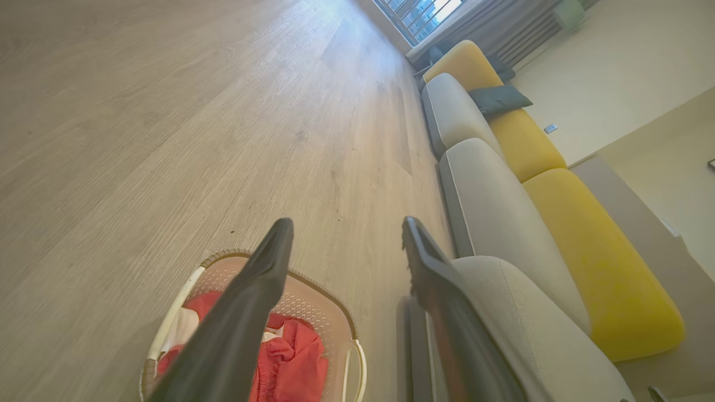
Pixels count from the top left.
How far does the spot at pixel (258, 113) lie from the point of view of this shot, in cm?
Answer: Roughly 86.3 cm.
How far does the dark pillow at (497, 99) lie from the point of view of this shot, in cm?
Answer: Roughly 260.6 cm.
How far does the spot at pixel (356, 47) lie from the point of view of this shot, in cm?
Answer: Roughly 211.2 cm.
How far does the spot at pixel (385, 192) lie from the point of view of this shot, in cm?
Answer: Roughly 119.9 cm.
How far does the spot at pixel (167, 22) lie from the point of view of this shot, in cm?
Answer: Roughly 78.5 cm.
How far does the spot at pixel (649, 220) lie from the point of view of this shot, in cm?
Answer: Roughly 153.9 cm.
